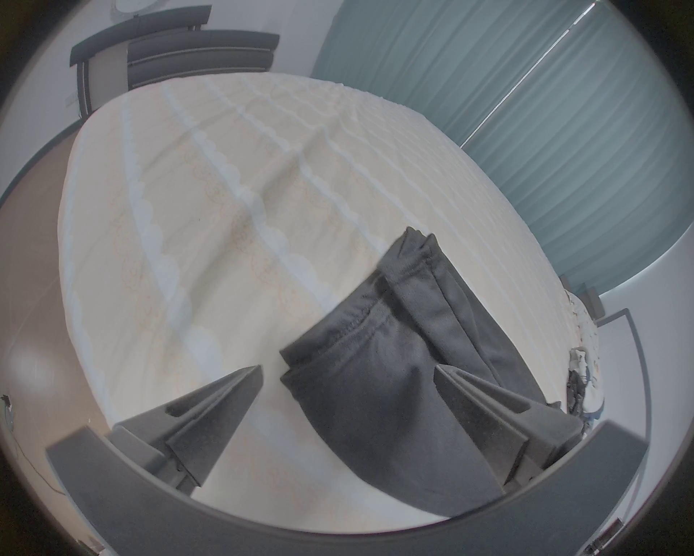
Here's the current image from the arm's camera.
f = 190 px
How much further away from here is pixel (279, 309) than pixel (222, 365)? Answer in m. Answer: It's 0.028 m farther away.
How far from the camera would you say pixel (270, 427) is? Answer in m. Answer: Roughly 0.075 m from the viewpoint.
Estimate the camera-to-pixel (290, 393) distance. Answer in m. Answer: It's about 0.088 m away.
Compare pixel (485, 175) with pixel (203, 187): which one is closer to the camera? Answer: It looks like pixel (203, 187) is nearer.
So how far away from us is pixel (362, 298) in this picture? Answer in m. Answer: 0.133 m or so.
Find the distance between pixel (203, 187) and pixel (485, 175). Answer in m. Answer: Best guess: 1.166 m.
